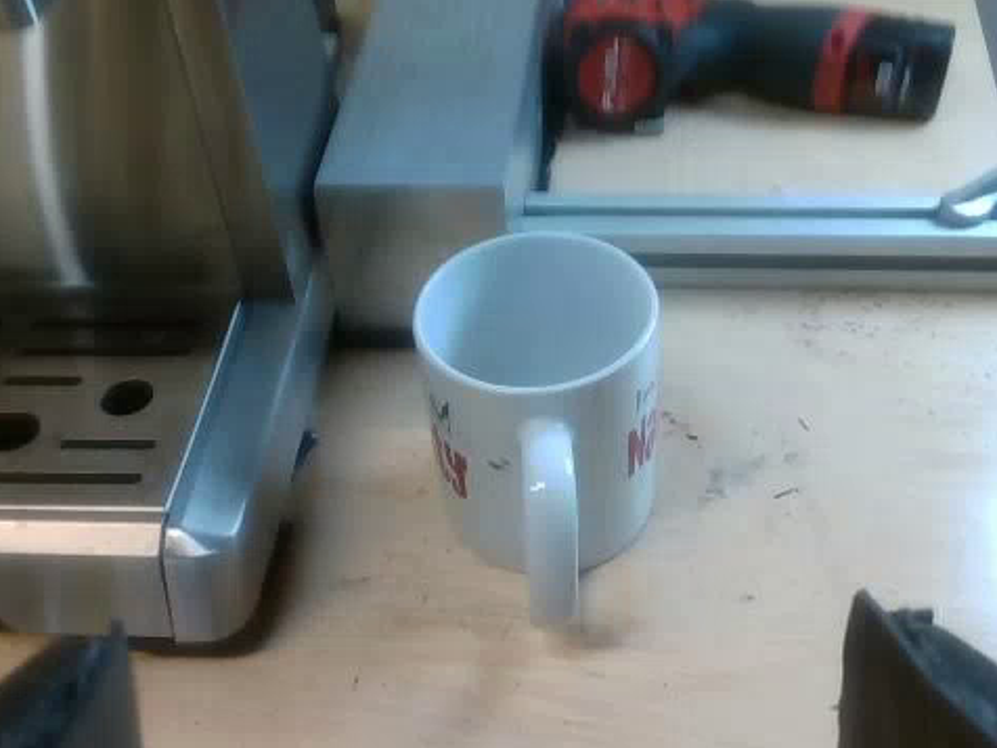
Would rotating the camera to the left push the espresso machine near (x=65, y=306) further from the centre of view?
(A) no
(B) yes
A
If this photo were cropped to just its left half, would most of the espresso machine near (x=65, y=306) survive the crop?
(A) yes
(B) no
A
